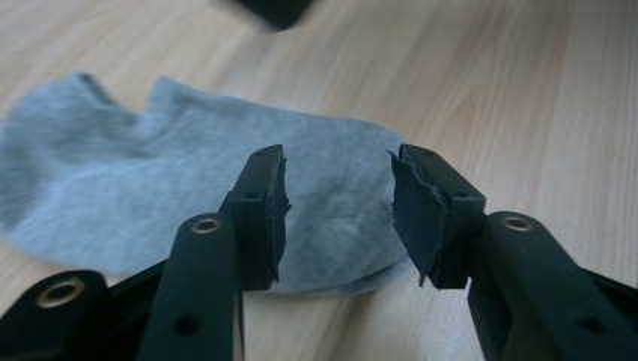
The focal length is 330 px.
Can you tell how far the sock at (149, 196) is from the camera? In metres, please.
0.130 metres.
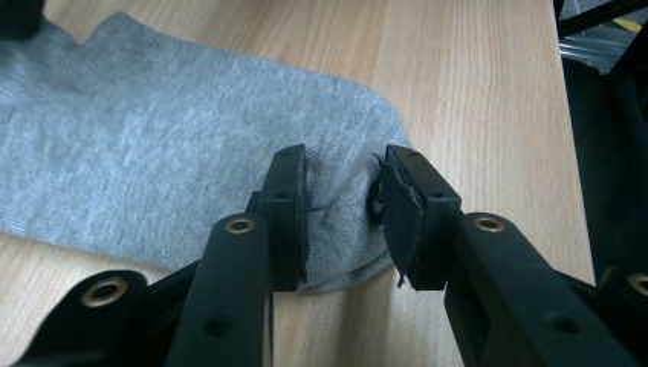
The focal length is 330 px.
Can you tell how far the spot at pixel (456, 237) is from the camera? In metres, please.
0.072 metres.
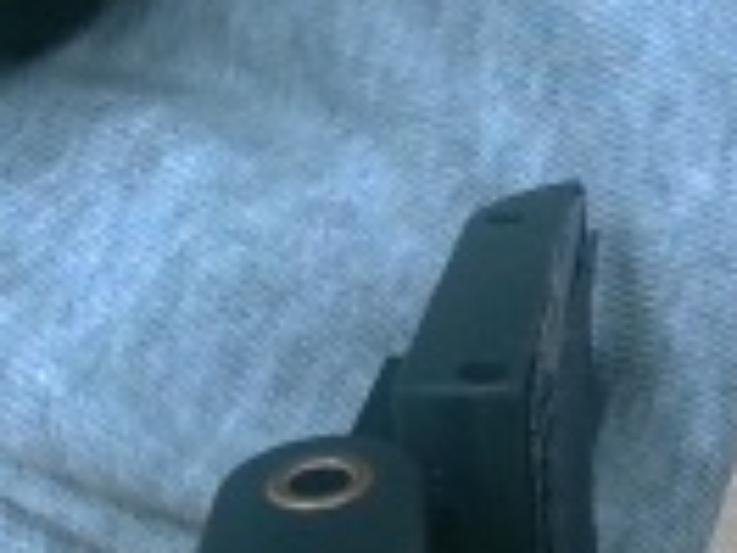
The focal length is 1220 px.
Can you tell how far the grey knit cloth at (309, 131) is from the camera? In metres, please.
0.105 metres.
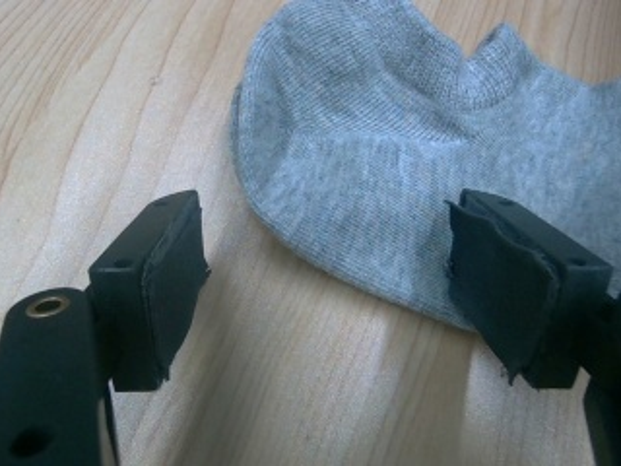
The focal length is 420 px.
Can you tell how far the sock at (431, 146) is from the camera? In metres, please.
0.109 metres.
